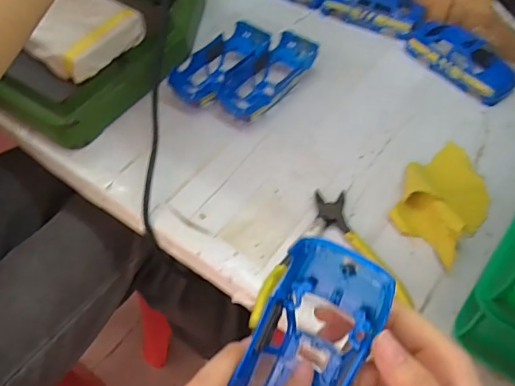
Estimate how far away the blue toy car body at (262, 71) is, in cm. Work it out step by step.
Opposite edges: (224, 110), (315, 42)
Physical size ≈ 12.6 cm
Size in the image = √((315 - 224)² + (110 - 42)²) = 114 px
Focal length ≈ 480 px
Distance = focal length · physical size / size in the image = 480 · 12.6 / 114 = 53.1 cm
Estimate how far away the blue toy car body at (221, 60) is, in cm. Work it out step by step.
Opposite edges: (177, 96), (263, 30)
Physical size ≈ 12.4 cm
Size in the image = √((263 - 177)² + (96 - 30)²) = 108 px
Distance = focal length · physical size / size in the image = 480 · 12.4 / 108 = 55.1 cm
